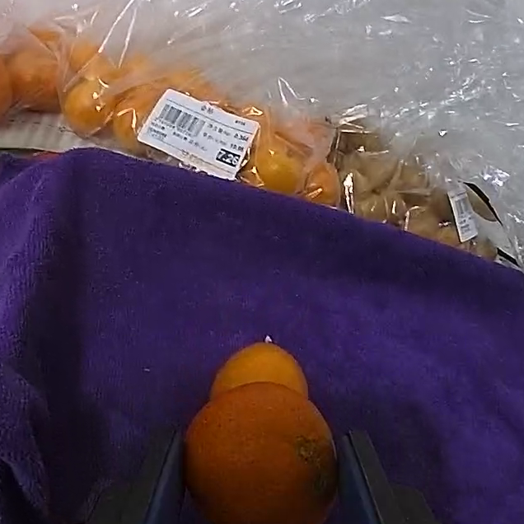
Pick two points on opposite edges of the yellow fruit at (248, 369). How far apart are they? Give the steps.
Actual span ~ 2.7 cm
Opposite edges: (219, 370), (301, 368)
Apparent span = sqrt((301 - 219)**2 + (370 - 368)**2) = 82 px
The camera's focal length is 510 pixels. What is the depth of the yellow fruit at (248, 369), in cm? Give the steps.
Depth = focal length * actual span / apparent span = 510 * 2.7 / 82 = 16.8 cm
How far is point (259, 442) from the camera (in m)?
0.113
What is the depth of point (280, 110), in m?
0.280
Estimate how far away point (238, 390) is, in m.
0.124
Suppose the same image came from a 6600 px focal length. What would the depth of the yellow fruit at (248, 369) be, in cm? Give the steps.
Depth = focal length * actual span / apparent span = 6600 * 2.7 / 82 = 217.3 cm
